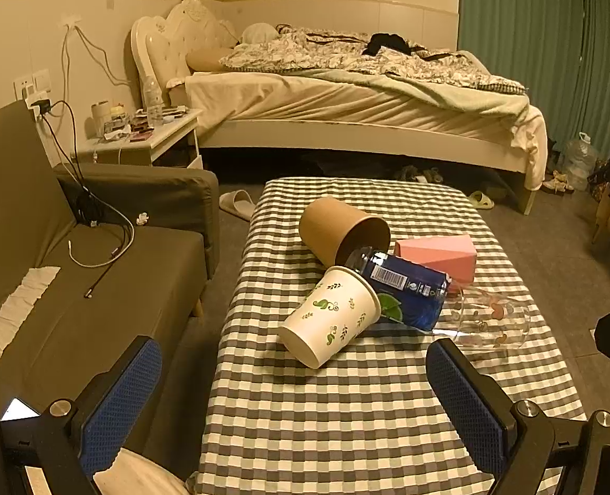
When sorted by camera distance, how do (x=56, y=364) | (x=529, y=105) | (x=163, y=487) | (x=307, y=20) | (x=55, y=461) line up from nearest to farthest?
(x=55, y=461) < (x=163, y=487) < (x=56, y=364) < (x=529, y=105) < (x=307, y=20)

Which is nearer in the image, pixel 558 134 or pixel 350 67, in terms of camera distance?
pixel 350 67

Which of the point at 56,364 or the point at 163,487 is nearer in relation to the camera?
the point at 163,487

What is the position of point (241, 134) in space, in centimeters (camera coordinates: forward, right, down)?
(143.4, -29.6, -53.5)

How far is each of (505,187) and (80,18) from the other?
2.34m

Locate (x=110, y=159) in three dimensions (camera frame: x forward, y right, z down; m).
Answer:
(0.955, -0.680, -0.313)

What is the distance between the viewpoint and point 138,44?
1.12 meters

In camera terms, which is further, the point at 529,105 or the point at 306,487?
the point at 529,105

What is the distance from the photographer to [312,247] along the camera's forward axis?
394mm

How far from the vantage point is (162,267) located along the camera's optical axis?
0.70 meters

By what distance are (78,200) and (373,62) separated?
4.641 ft

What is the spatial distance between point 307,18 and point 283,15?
0.685 feet

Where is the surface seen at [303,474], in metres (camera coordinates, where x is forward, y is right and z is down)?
(0.210, 0.001, 0.180)

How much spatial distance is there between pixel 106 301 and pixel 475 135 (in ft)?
5.26

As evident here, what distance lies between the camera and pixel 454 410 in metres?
0.08

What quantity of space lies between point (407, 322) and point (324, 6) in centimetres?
281.8

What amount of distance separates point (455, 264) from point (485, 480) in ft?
0.78

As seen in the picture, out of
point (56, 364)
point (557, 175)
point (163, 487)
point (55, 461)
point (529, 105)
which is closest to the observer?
point (55, 461)

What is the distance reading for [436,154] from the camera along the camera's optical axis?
1.42 m

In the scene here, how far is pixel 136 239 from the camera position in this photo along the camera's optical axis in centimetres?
77.7

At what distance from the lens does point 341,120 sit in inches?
54.44

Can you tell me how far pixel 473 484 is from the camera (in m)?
0.19

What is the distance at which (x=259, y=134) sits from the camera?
143.3cm
